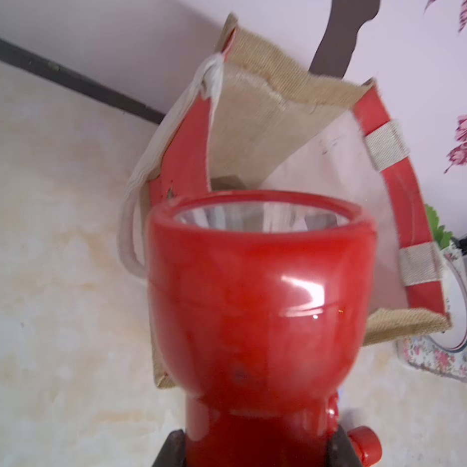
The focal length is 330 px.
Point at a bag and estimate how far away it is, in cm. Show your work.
Position in the image: (268, 126)
Opposite edges: (153, 135), (426, 217)
Size in pixels = sqrt((426 - 153)^2 + (217 - 135)^2) = 285 px
Physical size: about 26.4 cm
Distance from the camera = focal length * physical size / size in pixels = 330 * 26.4 / 285 = 30.6 cm
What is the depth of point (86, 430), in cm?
32.9
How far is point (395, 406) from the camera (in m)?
0.553
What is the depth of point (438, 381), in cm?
62.7
